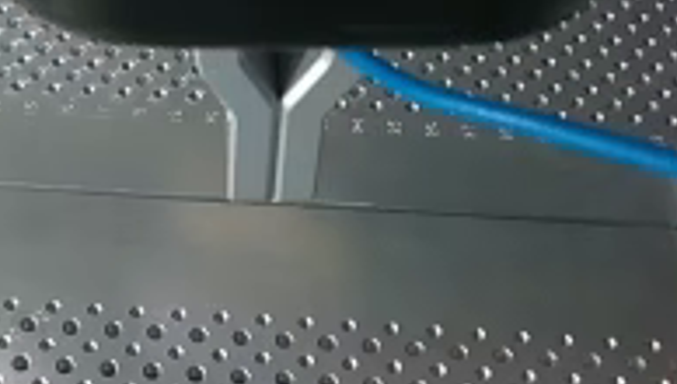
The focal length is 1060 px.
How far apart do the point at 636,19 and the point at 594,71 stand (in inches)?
2.21

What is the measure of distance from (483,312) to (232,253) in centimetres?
12.3

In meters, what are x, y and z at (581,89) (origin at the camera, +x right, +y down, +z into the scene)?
(0.134, -0.058, 0.617)

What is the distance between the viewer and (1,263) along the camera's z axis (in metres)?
0.501

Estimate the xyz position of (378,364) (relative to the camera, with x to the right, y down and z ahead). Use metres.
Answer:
(0.018, 0.079, 0.497)

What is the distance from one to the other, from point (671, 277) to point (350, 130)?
0.173m

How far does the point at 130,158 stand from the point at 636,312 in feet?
0.850

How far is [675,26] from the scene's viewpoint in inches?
25.85

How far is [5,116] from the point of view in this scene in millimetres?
556

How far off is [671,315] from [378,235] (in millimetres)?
141

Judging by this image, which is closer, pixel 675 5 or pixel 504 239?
pixel 504 239

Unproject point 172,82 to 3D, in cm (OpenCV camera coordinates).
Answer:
(-9.2, -6.2, 58.6)

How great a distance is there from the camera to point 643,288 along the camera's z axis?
21.30 inches

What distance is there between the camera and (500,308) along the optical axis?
0.523 meters

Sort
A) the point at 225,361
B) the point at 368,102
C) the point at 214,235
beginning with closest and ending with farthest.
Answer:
the point at 225,361 → the point at 214,235 → the point at 368,102

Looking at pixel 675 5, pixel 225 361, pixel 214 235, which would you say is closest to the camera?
pixel 225 361

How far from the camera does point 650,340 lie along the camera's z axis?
0.524m

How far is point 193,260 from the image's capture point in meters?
0.517

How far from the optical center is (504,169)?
0.575m

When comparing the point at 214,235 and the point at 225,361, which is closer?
the point at 225,361

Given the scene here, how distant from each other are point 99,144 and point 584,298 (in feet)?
0.834

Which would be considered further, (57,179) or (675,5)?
(675,5)

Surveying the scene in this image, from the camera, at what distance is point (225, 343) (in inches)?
19.38
